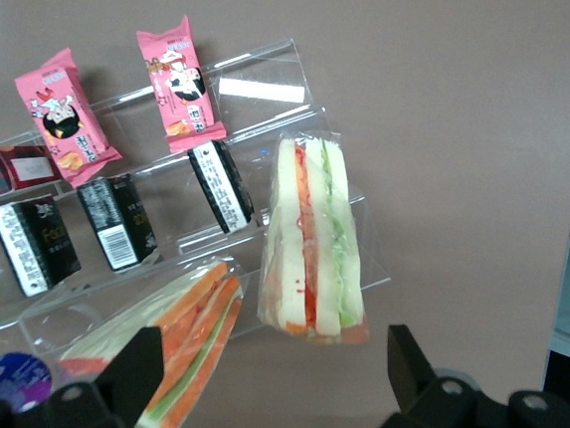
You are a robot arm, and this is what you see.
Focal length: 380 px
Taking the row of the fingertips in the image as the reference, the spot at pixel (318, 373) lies below it.
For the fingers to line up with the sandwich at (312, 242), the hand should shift 15 mm right.
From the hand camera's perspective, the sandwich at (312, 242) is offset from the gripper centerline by 16 mm up.
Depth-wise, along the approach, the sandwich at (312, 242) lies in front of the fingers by 80 mm.
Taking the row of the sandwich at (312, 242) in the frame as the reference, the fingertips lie below it.
